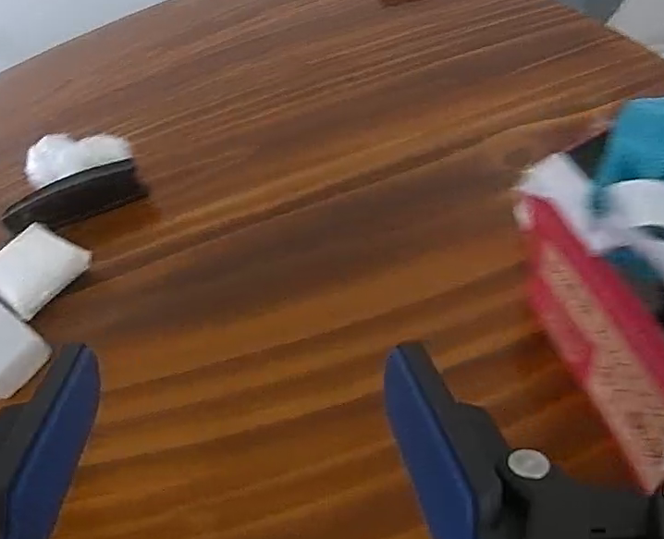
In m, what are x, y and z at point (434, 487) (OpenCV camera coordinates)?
(0.018, 0.037, 0.092)

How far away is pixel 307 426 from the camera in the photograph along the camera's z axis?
209 millimetres

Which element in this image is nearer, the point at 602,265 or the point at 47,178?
the point at 602,265

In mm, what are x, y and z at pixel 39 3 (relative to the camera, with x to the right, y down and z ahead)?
(-1001, -922, 1634)

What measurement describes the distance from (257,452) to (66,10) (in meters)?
1.973

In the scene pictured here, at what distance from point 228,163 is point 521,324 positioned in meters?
0.219

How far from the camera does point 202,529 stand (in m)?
0.185

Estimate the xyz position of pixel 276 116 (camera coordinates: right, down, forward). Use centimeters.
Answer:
(-3.8, -10.7, 38.8)

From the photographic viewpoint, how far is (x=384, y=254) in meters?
0.267

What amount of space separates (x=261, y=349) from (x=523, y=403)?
11.1 cm

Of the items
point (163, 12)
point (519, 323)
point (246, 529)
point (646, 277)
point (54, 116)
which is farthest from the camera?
point (163, 12)

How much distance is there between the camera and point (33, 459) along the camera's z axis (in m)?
0.079

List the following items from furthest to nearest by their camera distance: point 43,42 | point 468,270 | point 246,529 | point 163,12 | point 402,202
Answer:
1. point 43,42
2. point 163,12
3. point 402,202
4. point 468,270
5. point 246,529

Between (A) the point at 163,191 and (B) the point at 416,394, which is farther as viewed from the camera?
(A) the point at 163,191

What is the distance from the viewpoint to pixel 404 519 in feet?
0.574

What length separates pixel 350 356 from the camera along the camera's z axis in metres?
0.229

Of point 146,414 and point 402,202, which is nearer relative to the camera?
point 146,414

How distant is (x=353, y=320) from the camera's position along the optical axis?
9.54 inches

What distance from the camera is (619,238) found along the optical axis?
0.135 m

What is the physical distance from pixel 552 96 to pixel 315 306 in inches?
8.07

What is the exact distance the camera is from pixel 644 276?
138 millimetres

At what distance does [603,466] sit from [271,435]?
0.121m
